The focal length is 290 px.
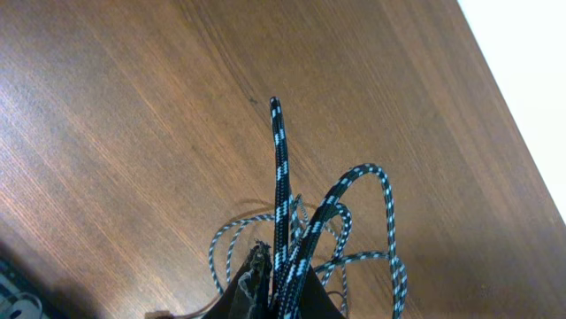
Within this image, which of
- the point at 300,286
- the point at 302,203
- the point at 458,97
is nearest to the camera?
the point at 300,286

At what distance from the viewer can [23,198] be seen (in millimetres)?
315

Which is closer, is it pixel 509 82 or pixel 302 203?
pixel 302 203

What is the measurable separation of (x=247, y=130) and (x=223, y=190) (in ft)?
0.282

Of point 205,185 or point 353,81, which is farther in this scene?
point 353,81

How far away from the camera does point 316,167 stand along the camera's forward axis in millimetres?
425

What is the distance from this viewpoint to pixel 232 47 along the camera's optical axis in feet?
1.254

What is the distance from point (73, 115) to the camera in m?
0.328

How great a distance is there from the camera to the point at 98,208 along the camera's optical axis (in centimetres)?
33.8

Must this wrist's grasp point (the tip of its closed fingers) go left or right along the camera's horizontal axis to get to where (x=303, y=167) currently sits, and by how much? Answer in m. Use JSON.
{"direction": "right", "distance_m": 0.030}

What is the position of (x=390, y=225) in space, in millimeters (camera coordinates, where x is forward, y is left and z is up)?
(461, -172, -105)

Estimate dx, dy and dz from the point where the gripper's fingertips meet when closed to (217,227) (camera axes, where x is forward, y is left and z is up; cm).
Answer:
(28.6, 8.8, -5.5)

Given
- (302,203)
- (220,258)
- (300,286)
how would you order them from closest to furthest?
1. (300,286)
2. (220,258)
3. (302,203)

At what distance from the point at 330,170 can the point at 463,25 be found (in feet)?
1.214

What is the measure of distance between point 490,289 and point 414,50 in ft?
1.545

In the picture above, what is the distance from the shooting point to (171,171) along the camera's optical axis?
0.362m

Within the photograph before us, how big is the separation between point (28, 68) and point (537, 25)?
0.691 metres

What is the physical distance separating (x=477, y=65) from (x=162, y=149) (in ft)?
1.828

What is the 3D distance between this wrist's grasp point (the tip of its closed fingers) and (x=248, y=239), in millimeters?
313

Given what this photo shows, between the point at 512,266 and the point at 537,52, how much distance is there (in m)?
0.399

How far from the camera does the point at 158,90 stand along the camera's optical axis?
0.355 m

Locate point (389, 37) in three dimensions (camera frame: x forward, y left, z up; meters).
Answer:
(0.461, -0.171, 0.197)

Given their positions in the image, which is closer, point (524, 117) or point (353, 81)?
point (353, 81)

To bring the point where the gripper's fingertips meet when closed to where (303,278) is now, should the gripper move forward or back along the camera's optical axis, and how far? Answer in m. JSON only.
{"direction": "back", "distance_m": 0.024}

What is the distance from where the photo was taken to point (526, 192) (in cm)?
57.2

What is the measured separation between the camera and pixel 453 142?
50.8 centimetres

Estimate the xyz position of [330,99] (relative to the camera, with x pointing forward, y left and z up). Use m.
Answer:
(0.430, -0.070, 0.090)
